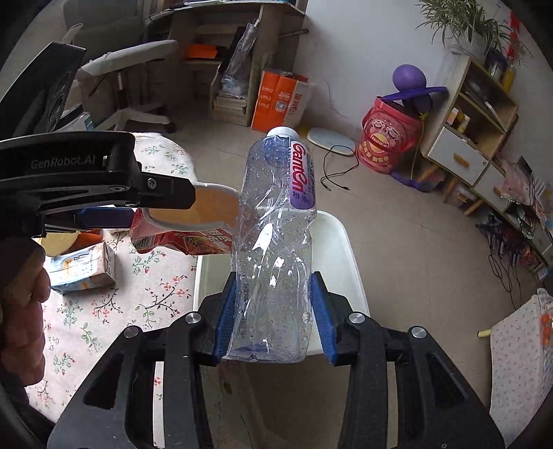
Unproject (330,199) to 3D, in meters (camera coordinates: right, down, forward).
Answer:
(0.207, -0.098, 0.784)

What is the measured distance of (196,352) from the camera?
62 mm

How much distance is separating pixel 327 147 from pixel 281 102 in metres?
0.325

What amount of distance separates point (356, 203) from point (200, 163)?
649mm

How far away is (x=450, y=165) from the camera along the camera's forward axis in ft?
2.569

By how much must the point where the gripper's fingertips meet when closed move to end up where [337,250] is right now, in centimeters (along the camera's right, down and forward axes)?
(9.8, 0.4, 20.8)

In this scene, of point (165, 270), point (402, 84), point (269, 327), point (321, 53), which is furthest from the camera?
point (321, 53)

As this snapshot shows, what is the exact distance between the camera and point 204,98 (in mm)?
1283

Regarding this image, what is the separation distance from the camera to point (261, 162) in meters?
0.144

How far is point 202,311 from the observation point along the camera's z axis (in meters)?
0.083

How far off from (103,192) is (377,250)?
73.8 cm

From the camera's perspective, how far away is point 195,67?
1019mm

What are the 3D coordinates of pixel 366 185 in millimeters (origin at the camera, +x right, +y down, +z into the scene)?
(409, -181, 889)

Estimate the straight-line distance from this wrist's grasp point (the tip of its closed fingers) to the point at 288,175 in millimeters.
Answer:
69

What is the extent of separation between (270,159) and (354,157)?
1028mm

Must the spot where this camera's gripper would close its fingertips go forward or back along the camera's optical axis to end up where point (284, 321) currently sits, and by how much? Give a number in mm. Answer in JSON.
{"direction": "back", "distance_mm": 23}

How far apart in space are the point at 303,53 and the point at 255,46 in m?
0.337

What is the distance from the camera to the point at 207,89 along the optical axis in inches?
48.64

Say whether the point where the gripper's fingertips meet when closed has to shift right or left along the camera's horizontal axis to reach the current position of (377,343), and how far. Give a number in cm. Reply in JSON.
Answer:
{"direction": "right", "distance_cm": 3.4}

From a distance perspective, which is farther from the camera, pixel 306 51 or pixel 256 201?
pixel 306 51

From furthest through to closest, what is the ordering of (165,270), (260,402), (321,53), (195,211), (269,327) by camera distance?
1. (321,53)
2. (260,402)
3. (165,270)
4. (195,211)
5. (269,327)

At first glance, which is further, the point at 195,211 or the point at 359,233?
the point at 359,233

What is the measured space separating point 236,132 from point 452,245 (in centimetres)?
121.8

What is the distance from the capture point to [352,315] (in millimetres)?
78

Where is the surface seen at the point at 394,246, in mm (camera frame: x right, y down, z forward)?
(433, 76, 693)

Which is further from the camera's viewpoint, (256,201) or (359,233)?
(359,233)

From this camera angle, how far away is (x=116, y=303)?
0.203 m
